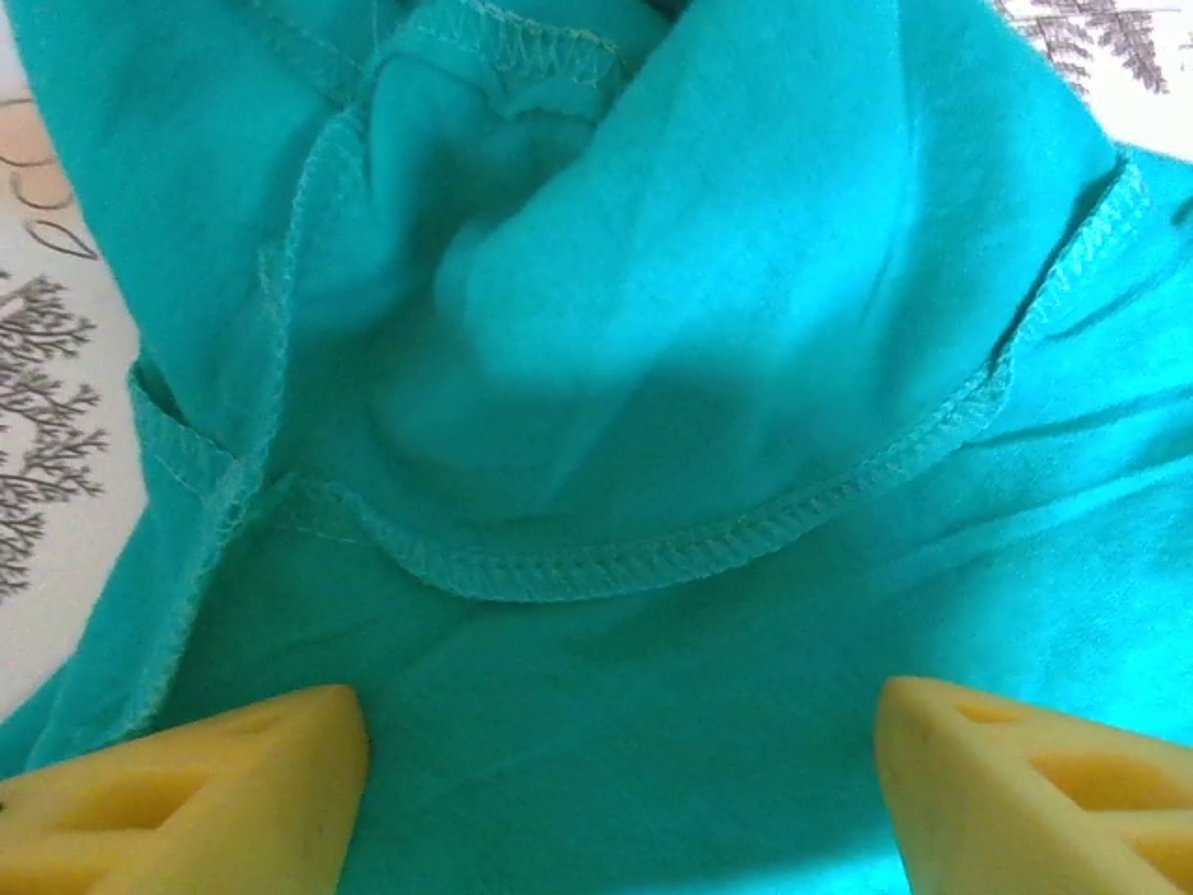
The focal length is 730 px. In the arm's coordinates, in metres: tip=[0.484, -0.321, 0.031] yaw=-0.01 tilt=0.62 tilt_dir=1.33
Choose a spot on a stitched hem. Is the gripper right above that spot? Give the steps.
Stitched hem: pixel (653, 560)
Where the gripper would land: (614, 711)
Offset right in the image ≈ 0.005 m
Offset up in the image ≈ 0.019 m
Image right, in the arm's axes = (cos(yaw), sin(yaw)) = (cos(-0.01), sin(-0.01)) = (1.000, -0.010)
Image up, in the arm's axes = (-sin(yaw), cos(yaw)) = (0.010, 1.000)
Move = offset right · image right + offset up · image up = 0.005 · (1.000, -0.010) + 0.019 · (0.010, 1.000) = (0.005, 0.019) m
Target = tip + move = (0.484, -0.321) + (0.005, 0.019) = (0.489, -0.302) m
Distance to move = √(0.005² + 0.019²) = 0.01965 m
Lined up (within 0.02 m)? 0.01965 < 0.02, so yes
